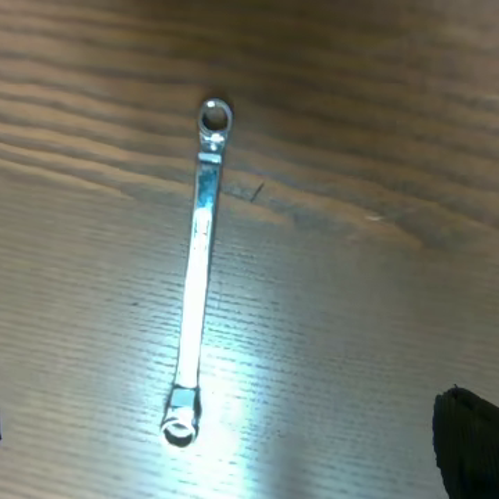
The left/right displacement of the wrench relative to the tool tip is 0.7 centimetres to the left.
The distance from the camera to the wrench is 21.2 centimetres.
